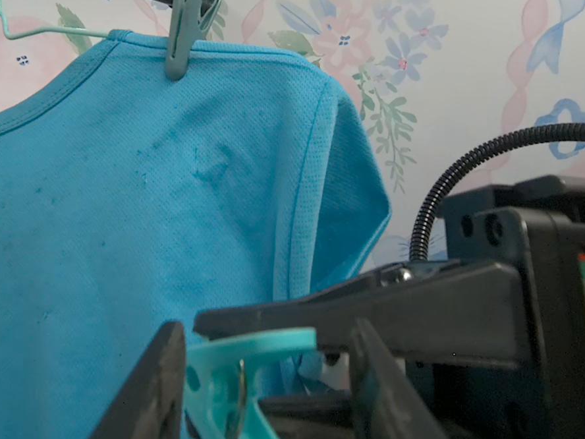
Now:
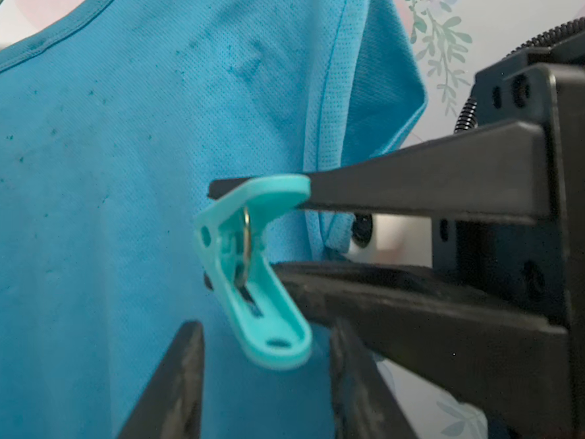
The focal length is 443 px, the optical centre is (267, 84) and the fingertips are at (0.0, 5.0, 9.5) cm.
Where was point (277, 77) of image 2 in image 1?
[245, 183]
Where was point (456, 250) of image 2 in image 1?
[432, 378]
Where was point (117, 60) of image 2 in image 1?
[70, 157]
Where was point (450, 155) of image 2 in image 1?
[437, 296]
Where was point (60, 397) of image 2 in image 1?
out of view
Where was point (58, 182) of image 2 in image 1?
out of view
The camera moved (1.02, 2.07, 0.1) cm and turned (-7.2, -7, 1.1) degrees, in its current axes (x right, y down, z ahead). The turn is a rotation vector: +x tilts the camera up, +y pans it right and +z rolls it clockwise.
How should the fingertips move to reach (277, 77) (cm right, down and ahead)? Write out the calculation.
Same point in image 1: (245, 183)
Lens distortion: small, but non-square pixels can throw off triangulation
Depth by eye ≈ 23.5 cm
Right of the camera = (x - centre x) * depth / focal length = (277 - 267) * 23.5 / 443 = 0.5 cm
Down from the camera = (y - centre y) * depth / focal length = (77 - 84) * 23.5 / 443 = -0.4 cm
From the fingertips = (right, down, depth) - fingertips = (0.5, -0.4, 23.5) - (0.0, 5.0, 9.5) = (0.5, -5.4, 14.0) cm
Between the fingers? no
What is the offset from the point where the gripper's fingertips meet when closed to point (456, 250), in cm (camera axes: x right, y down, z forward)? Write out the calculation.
Same point in image 1: (432, 378)
Lens distortion: small, but non-square pixels can throw off triangulation
Depth by eye ≈ 13.0 cm
Right of the camera ≈ 5.6 cm
Down from the camera ≈ 4.5 cm
From the fingertips = (right, down, depth) - fingertips = (5.6, 4.5, 13.0) - (0.0, 5.0, 9.5) = (5.6, -0.5, 3.5) cm
Between the fingers? no
